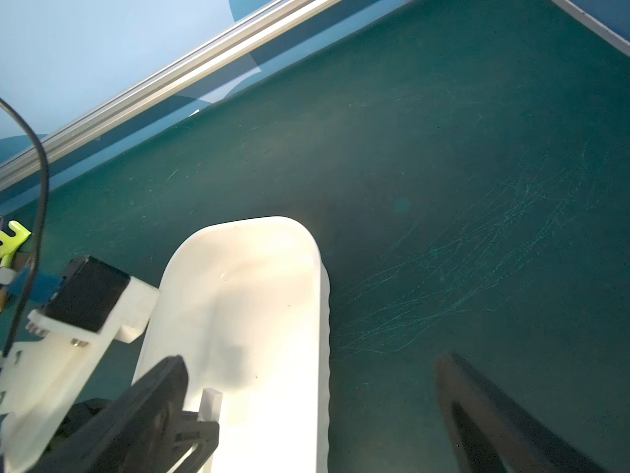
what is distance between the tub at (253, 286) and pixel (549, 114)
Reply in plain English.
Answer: I'd say 34.6 centimeters.
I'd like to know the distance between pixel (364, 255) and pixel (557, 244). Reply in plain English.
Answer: Somewhere around 15.5 centimeters.
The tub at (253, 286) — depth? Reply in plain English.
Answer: 29.8 centimeters.
